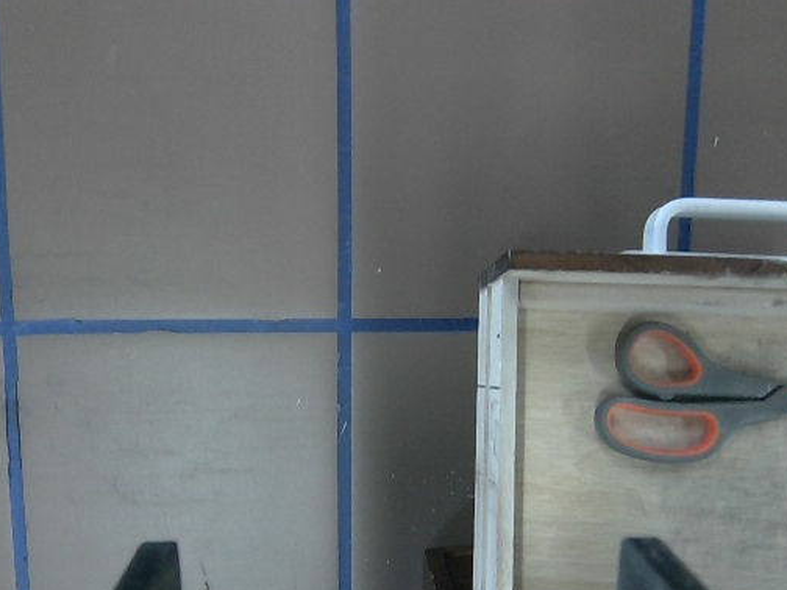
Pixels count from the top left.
Under 60 centimetres from my fingertips to the scissors? Write 1 for yes and 0 for no.
1
